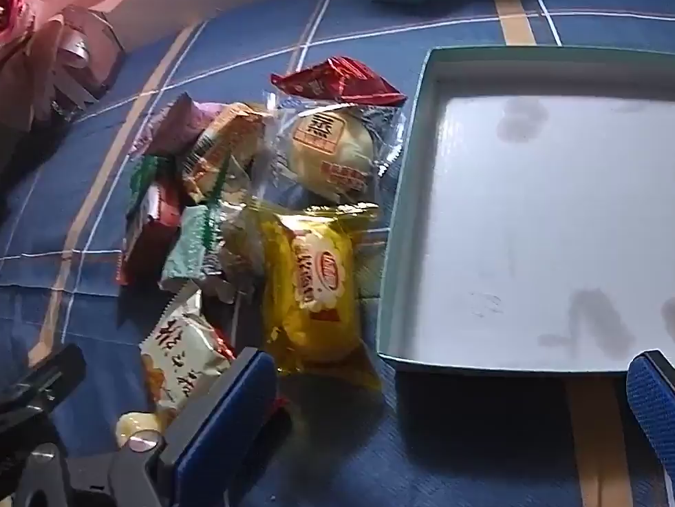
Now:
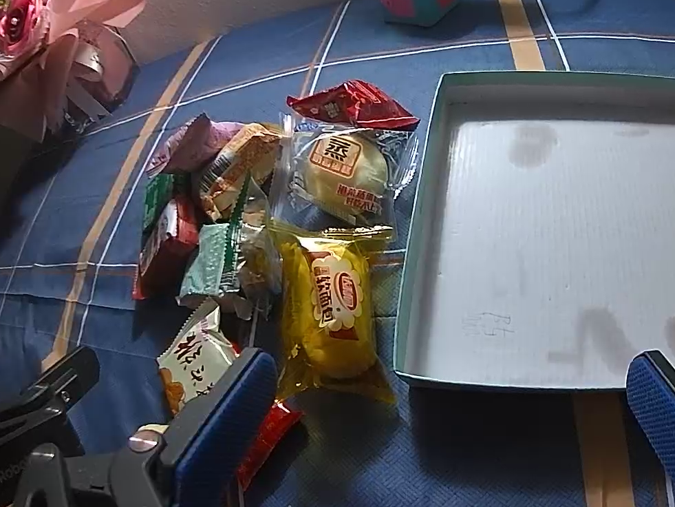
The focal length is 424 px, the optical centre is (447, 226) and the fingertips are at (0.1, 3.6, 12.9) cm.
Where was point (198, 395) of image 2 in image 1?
[180, 384]
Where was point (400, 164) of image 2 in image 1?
[386, 141]
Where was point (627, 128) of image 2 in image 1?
[621, 104]
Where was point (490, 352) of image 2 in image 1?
[479, 334]
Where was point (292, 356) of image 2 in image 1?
[272, 339]
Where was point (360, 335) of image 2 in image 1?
[343, 316]
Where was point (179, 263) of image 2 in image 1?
[162, 246]
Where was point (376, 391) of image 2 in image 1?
[361, 376]
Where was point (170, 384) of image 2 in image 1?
[151, 371]
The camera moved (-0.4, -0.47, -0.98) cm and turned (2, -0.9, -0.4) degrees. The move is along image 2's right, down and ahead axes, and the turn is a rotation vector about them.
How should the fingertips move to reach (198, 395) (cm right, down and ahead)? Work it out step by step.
In image 1: (180, 384)
Lens distortion: too large to triangulate
Estimated depth ≈ 20.0 cm
Right of the camera ≈ -14.5 cm
Down from the camera ≈ 9.8 cm
Offset = (right, down, depth) − fingertips = (-14.5, 9.8, 20.0) − (0.1, 3.6, 12.9) = (-14.6, 6.2, 7.1) cm
If I closed now, would that point be between the fingertips? no
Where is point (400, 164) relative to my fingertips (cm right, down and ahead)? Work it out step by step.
In image 1: (386, 141)
Lens distortion: small
Without the rotation = (386, 141) rotated by (-2, 0.9, 0.4) degrees = (394, 156)
Disparity in y = 156 − 164 = -8 px, too small to triangulate
Estimated depth ≈ 29.2 cm
Right of the camera = (x − centre x) × depth / focal length = (400 − 447) × 29.2 / 424 = -3.2 cm
Down from the camera = (y − centre y) × depth / focal length = (164 − 226) × 29.2 / 424 = -4.3 cm
Offset = (right, down, depth) − fingertips = (-3.2, -4.3, 29.2) − (0.1, 3.6, 12.9) = (-3.3, -7.9, 16.3) cm
If I closed now, would that point be between the fingertips? no
